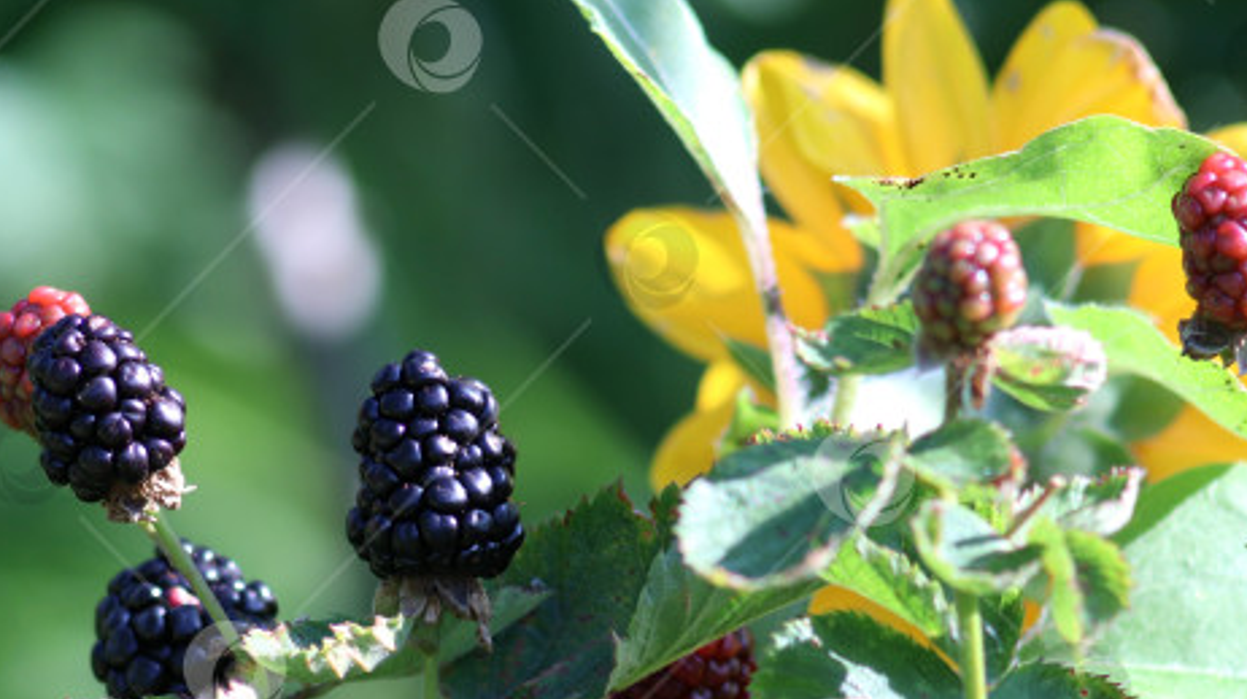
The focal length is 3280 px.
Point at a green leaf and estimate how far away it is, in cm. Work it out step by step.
Location: (1037, 187)
Edges: (878, 222), (1215, 149)
Apparent span = √((1215 − 878)² + (222 − 149)²) = 345 px
Physical span ≈ 3.4 cm
Distance from the camera = focal length × physical span ÷ apparent span = 3280 × 3.4 ÷ 345 = 32.3 cm
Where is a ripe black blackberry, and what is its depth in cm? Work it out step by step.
Location: (433, 479)
Edges: (414, 354), (454, 595)
Apparent span = √((454 − 414)² + (595 − 354)²) = 244 px
Physical span ≈ 2.3 cm
Distance from the camera = focal length × physical span ÷ apparent span = 3280 × 2.3 ÷ 244 = 30.9 cm
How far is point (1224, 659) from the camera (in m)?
0.363
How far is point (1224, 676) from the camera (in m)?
0.361
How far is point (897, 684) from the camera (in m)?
0.303
